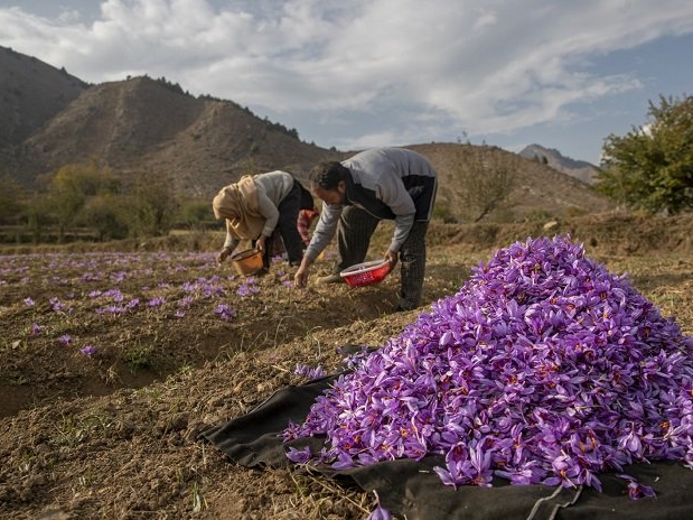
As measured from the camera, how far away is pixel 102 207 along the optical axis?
23.1 metres

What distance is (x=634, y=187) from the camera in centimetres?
1512

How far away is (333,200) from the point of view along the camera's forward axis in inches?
169

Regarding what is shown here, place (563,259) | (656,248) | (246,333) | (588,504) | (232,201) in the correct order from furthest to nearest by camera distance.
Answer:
(656,248), (232,201), (246,333), (563,259), (588,504)

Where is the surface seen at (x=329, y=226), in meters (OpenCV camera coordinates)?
(-0.17, -0.33, 4.87)

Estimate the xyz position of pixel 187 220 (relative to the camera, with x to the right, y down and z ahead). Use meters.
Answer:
(-7.56, -1.89, 23.45)

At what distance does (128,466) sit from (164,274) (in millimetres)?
6518

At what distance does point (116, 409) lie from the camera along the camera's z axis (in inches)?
111

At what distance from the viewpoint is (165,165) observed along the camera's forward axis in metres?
57.5

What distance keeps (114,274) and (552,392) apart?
27.0 ft

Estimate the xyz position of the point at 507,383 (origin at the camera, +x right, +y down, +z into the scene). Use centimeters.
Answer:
(63, 48, 188)

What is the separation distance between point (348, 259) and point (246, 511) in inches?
152

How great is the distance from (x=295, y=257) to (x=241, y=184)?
1.15 m

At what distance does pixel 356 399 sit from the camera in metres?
2.14

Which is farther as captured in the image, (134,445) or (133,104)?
(133,104)

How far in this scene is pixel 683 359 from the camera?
1979mm

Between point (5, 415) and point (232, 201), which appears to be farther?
point (232, 201)

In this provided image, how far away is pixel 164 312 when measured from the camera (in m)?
4.86

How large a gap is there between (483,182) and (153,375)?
16.1 meters

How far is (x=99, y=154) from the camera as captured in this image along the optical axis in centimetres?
6343

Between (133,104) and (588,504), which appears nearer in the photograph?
(588,504)

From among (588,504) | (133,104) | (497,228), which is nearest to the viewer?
(588,504)

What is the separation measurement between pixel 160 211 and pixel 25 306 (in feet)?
51.7
